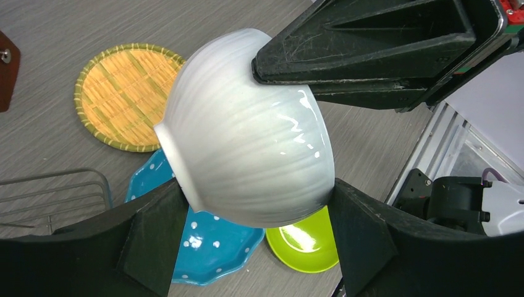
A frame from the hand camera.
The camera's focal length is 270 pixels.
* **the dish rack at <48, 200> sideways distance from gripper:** left 27.1 centimeters
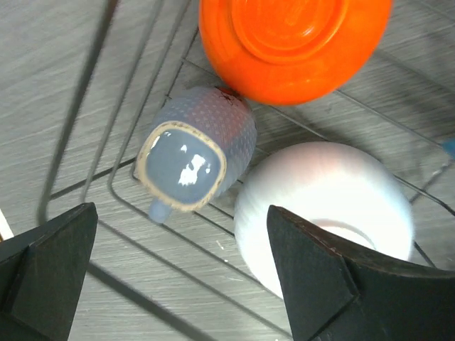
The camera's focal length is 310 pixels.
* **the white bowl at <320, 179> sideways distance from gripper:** right 8.1 centimeters
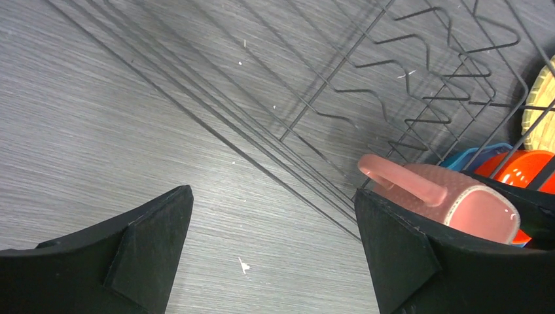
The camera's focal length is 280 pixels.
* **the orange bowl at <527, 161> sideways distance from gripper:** right 27.5 centimeters
